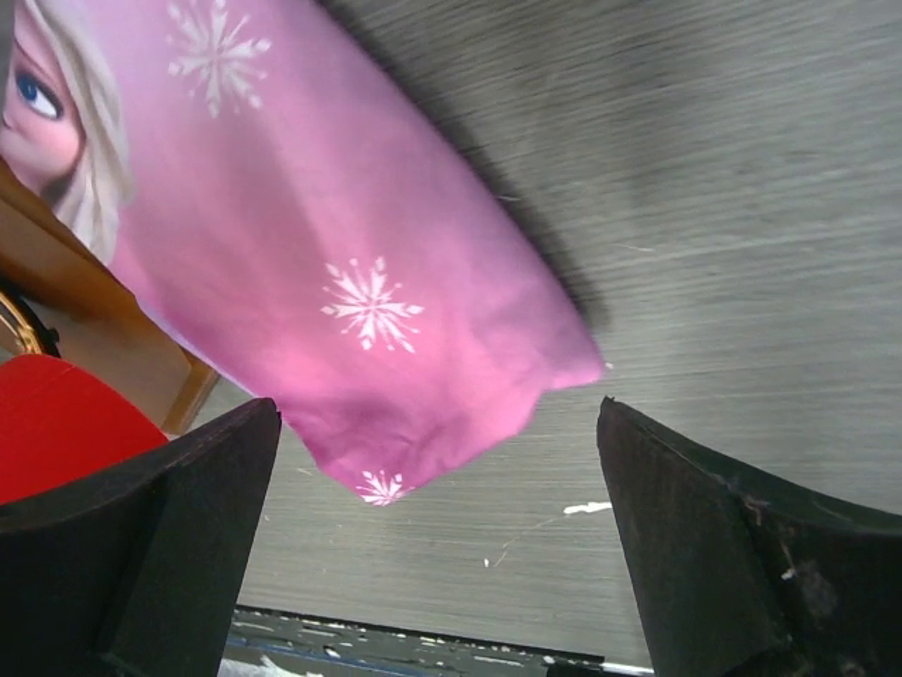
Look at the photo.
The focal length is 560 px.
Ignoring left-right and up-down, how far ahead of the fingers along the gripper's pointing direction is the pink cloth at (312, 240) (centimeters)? ~7.3 centimeters.
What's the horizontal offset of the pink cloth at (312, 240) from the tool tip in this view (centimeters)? Left: 4.5 centimeters.
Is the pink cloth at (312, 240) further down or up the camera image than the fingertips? Up.
